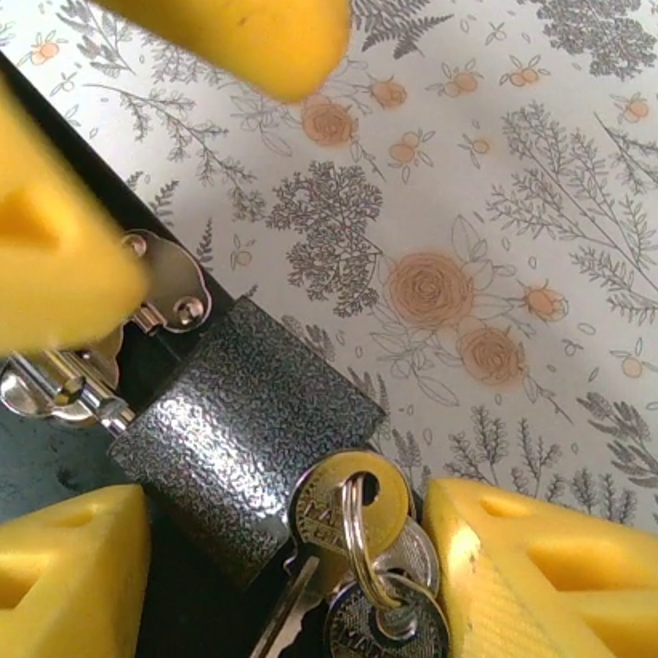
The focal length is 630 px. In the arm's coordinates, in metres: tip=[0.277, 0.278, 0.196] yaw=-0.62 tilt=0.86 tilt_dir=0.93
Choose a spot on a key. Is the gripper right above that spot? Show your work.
Key: pixel (364, 546)
Spot straight below the gripper: (287, 511)
Gap right in the image ~ 0.010 m
Gap up in the image ~ -0.005 m
Image right, in the arm's axes = (cos(yaw), sin(yaw)) = (cos(-0.62), sin(-0.62)) = (0.814, -0.581)
Image up, in the arm's axes = (-sin(yaw), cos(yaw)) = (0.581, 0.814)
Move = gap right * image right + gap up * image up = 0.010 * (0.814, -0.581) + (-0.005) * (0.581, 0.814) = (0.005, -0.010) m
New position = tip + move = (0.277, 0.278) + (0.005, -0.010) = (0.282, 0.268) m
Length of the move = sqrt(0.005**2 + (-0.010)**2) = 0.011 m
Lined up (within 0.02 m)? 0.011 < 0.02, so yes
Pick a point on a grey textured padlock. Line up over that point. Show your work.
Grey textured padlock: pixel (245, 436)
Spot straight below the gripper: (287, 511)
Gap right in the image ~ -0.006 m
Gap up in the image ~ 0.010 m
Image right, in the arm's axes = (cos(yaw), sin(yaw)) = (cos(-0.62), sin(-0.62)) = (0.814, -0.581)
Image up, in the arm's axes = (-sin(yaw), cos(yaw)) = (0.581, 0.814)
Move = gap right * image right + gap up * image up = -0.006 * (0.814, -0.581) + 0.010 * (0.581, 0.814) = (0.001, 0.012) m
New position = tip + move = (0.277, 0.278) + (0.001, 0.012) = (0.278, 0.290) m
Length of the move = sqrt(0.001**2 + 0.012**2) = 0.012 m
Already lined up (within 0.02 m)? 0.012 < 0.02, so yes
